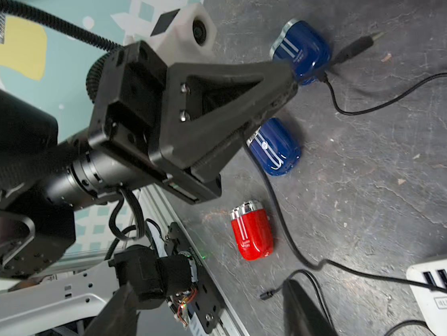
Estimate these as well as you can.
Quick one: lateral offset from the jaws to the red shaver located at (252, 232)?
Maybe 5.8 cm right.

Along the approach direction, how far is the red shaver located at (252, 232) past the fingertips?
The red shaver located at (252, 232) is 21.2 cm ahead.

